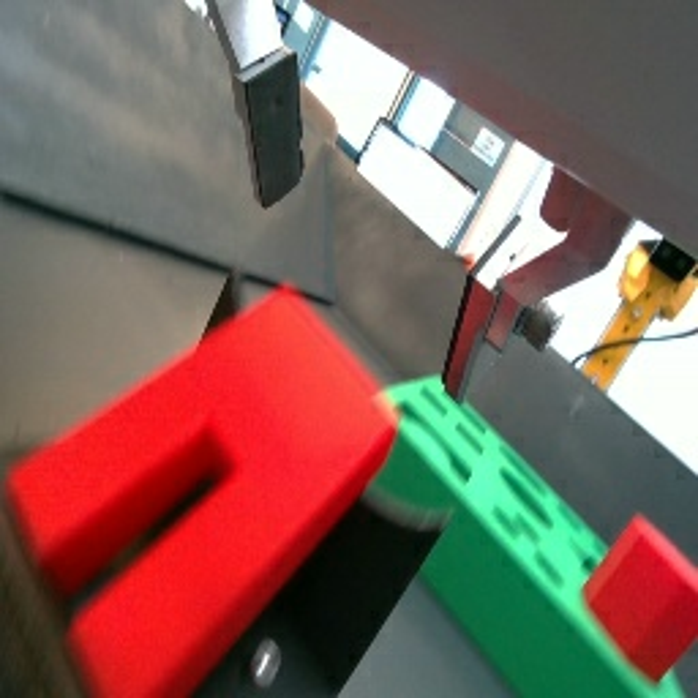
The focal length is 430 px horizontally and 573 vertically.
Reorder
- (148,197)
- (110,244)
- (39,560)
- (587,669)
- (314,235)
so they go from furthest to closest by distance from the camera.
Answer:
(314,235), (148,197), (110,244), (587,669), (39,560)

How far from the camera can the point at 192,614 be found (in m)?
0.105

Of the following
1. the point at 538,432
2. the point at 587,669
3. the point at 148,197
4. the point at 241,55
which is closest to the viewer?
the point at 241,55

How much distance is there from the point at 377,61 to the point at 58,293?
13.584ft

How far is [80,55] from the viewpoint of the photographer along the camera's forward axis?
31.5 cm

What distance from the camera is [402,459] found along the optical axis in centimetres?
27.5

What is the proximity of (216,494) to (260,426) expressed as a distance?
23 mm

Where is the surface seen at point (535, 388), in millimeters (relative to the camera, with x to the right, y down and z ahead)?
(245, 37, 533)

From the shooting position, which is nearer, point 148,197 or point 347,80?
point 148,197

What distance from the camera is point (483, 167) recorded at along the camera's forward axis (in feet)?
11.462

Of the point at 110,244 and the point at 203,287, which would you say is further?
the point at 203,287

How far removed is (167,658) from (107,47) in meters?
0.367

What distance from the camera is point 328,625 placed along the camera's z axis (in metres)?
0.160

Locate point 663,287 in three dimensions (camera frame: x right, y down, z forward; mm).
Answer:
(412, -59, 537)

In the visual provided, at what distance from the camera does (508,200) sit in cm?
339.7

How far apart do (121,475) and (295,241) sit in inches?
18.11

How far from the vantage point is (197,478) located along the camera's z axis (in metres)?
0.142

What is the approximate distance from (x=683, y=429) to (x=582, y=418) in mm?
2993

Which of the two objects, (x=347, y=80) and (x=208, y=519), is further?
(x=347, y=80)

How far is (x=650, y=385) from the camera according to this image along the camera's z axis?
2.856 m

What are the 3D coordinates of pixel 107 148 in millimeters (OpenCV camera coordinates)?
(-180, -116, 326)

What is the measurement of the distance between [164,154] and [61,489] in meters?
0.317

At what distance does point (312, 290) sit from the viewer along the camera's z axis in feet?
1.915
